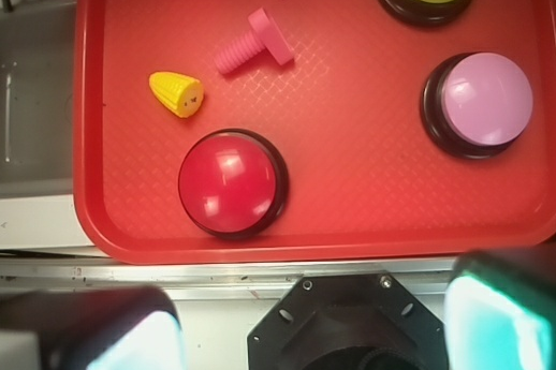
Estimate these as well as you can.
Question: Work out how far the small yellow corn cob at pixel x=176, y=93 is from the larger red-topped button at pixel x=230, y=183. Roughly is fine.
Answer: 8 centimeters

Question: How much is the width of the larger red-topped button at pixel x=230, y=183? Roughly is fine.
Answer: 8 centimeters

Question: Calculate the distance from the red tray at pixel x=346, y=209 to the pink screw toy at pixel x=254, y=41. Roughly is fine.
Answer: 15 centimeters

